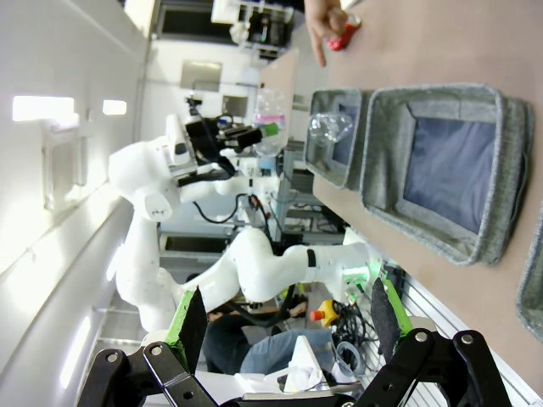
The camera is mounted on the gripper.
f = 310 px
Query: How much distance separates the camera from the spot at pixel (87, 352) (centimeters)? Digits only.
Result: 276.6
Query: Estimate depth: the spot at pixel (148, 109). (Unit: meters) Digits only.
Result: 5.262
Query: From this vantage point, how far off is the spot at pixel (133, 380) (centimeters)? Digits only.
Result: 9.2
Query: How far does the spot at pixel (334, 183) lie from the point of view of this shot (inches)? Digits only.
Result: 26.6
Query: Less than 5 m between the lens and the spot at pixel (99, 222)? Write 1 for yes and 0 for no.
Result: 1
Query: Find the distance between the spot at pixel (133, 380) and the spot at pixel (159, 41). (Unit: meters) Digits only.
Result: 6.422
